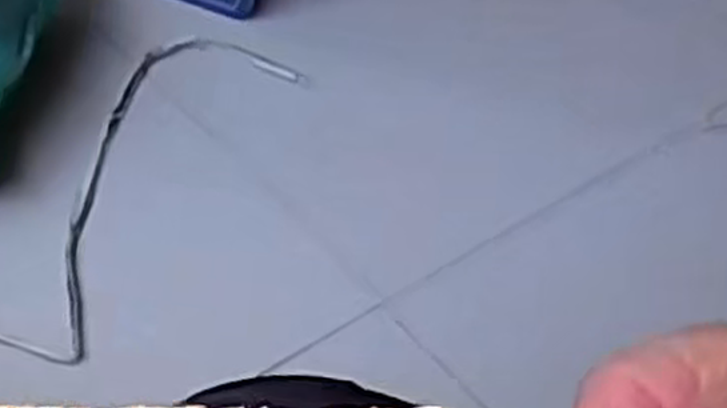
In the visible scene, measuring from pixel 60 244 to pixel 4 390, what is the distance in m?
0.14

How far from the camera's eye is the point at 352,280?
92.1cm

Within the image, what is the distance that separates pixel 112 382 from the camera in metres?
0.83

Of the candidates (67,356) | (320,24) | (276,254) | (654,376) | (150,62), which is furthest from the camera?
(320,24)

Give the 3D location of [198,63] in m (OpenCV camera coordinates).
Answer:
(-0.172, -0.147, 1.085)

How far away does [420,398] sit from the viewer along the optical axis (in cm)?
93.1

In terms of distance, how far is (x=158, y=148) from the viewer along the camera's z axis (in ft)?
3.23

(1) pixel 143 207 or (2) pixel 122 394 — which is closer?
(2) pixel 122 394

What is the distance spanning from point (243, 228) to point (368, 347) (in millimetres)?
153

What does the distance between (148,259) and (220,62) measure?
0.29m

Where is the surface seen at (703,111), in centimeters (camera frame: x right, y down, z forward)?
(36.2, -9.9, 118.4)

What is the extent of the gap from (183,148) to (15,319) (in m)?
0.25

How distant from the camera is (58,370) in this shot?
32.28 inches

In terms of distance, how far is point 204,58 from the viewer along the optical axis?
1.09 m

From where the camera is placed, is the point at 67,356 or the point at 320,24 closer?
the point at 67,356

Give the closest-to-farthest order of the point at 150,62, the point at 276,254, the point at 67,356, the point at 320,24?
the point at 67,356, the point at 276,254, the point at 150,62, the point at 320,24

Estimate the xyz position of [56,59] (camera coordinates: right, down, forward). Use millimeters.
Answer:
(-336, -159, 1125)

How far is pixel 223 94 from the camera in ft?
3.48

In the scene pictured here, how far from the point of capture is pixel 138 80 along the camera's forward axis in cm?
105.1

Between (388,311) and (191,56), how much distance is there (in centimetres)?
36.2

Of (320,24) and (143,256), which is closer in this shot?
(143,256)

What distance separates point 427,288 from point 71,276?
0.31 metres

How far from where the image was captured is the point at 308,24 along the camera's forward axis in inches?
46.44
